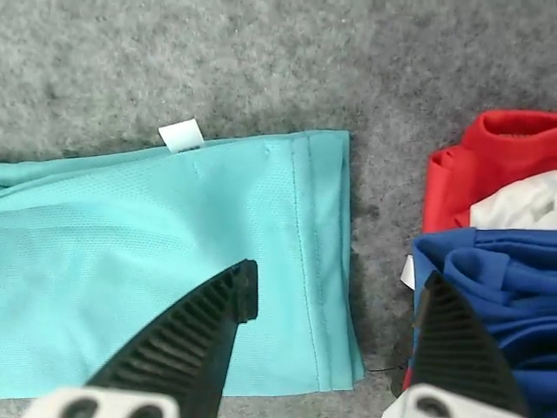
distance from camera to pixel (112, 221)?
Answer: 18 cm.
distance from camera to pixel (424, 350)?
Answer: 9 cm.
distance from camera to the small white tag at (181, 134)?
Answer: 16 cm.
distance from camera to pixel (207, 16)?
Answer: 15 cm.
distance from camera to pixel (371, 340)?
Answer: 22 cm.
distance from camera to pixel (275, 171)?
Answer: 17 cm.
